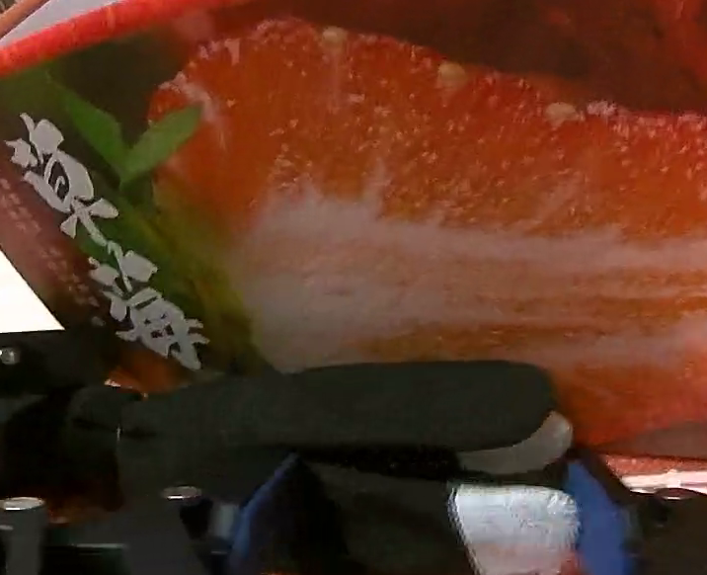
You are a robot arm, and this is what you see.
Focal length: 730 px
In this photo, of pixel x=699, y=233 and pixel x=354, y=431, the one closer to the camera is pixel x=699, y=233.
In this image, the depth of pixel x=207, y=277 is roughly 173 mm.
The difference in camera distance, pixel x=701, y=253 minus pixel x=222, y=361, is -95 mm.
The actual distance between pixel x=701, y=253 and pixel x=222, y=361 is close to 135 mm.
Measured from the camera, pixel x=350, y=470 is 147 mm away.
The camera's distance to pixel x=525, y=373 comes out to 141 mm.
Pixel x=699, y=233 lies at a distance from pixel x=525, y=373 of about 48 mm.
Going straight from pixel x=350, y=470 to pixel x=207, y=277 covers 58 mm.
